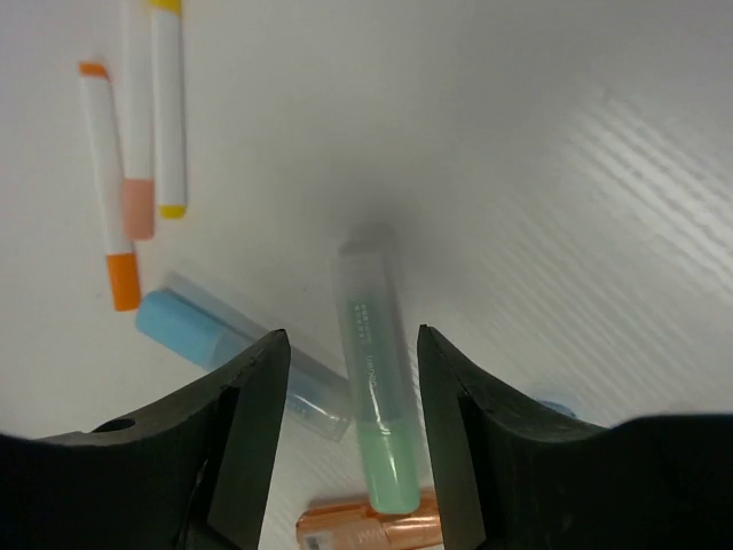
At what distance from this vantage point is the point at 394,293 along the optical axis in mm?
200

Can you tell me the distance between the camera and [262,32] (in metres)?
0.194

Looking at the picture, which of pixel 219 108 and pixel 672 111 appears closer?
pixel 672 111

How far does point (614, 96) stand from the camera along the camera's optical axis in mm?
161

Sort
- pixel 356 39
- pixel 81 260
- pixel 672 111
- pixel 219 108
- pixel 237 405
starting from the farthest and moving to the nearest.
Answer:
1. pixel 81 260
2. pixel 219 108
3. pixel 356 39
4. pixel 672 111
5. pixel 237 405

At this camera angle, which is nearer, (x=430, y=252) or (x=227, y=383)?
(x=227, y=383)

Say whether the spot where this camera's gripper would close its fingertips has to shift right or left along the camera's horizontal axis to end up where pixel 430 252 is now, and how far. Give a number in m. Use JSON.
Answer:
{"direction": "right", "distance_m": 0.031}

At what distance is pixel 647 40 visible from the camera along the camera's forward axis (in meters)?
0.155

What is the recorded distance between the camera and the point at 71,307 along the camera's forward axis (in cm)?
26.1

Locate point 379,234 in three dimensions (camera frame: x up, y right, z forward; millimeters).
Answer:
(19, 5, 197)

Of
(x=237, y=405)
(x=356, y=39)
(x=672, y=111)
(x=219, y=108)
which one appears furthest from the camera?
(x=219, y=108)

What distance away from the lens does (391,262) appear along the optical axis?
19.8 centimetres

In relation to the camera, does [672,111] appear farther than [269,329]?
No

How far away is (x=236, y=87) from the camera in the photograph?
0.203 meters

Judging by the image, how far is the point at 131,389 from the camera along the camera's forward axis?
25.9 centimetres

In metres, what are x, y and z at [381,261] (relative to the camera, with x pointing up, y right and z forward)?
(0.007, 0.006, 0.199)

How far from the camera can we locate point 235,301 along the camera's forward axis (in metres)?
0.226

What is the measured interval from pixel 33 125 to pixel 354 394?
224mm

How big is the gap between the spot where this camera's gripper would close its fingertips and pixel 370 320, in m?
0.054

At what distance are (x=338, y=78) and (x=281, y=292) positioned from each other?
0.099 metres

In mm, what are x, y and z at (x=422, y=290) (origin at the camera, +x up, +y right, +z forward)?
(-5, 23, 197)

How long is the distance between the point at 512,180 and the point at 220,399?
0.453 feet

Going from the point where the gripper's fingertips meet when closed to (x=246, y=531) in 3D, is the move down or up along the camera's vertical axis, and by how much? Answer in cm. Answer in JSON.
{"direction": "down", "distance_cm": 3.5}

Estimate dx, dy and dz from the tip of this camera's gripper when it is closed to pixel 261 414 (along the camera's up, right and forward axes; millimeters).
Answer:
(-13, -20, -41)

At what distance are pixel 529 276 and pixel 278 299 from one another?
0.376ft

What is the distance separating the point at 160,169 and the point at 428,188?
132mm

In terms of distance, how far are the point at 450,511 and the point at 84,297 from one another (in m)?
0.247
